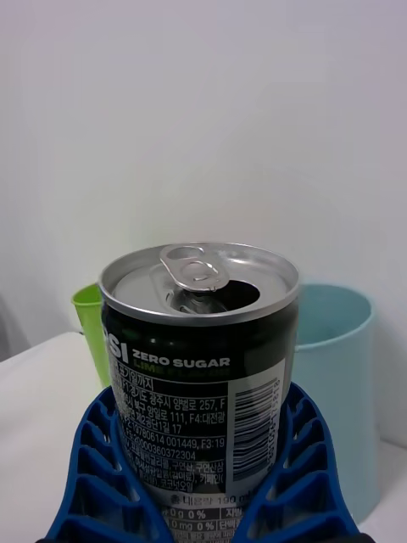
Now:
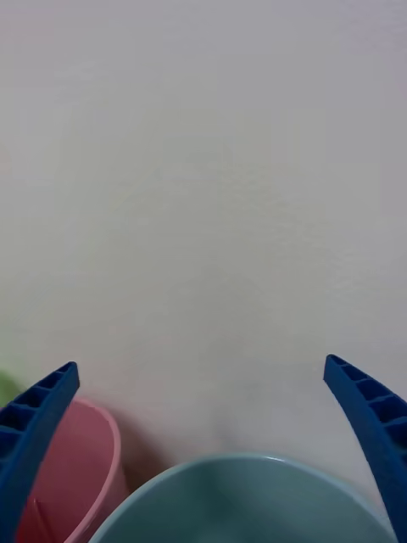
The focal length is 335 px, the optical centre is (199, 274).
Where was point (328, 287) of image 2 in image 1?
[340, 196]
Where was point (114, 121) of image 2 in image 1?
[238, 127]
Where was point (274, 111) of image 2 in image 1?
[312, 116]
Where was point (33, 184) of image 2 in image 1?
[193, 162]
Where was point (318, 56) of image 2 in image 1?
[329, 91]
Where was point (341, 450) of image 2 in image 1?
[353, 287]
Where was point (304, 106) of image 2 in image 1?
[325, 113]
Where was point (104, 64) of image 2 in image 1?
[234, 101]
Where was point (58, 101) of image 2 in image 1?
[210, 120]
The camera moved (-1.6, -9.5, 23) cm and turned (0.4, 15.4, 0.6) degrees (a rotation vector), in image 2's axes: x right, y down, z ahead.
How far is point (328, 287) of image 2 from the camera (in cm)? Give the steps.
Match in image 1: (340, 196)
Lens distortion: small
Without the rotation = (340, 196) rotated by (-0.4, -15.4, -0.6) degrees = (242, 203)
Shift in x = 242 - 328 = -86 px
Pixels from centre = 242 - 199 = 43 px
Depth = (focal length × move right - pixels from centre × move ahead) / shift = (335 × (-1.6) - 43 × 23) / (-86) = (-536 - 989) / (-86) = -1525 / (-86) = 17.7 cm
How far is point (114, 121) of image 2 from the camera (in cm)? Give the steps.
Match in image 1: (238, 127)
Lens distortion: small
Without the rotation = (238, 127) rotated by (-0.4, -15.4, -0.6) degrees = (146, 129)
Shift in x = 146 - 114 = 32 px
Pixels from centre = 146 - 199 = -53 px
Depth = (focal length × move right - pixels from centre × move ahead) / shift = (335 × (-1.6) - (-53) × 23) / 32 = (-536 - (-1219)) / 32 = 683 / 32 = 21.3 cm
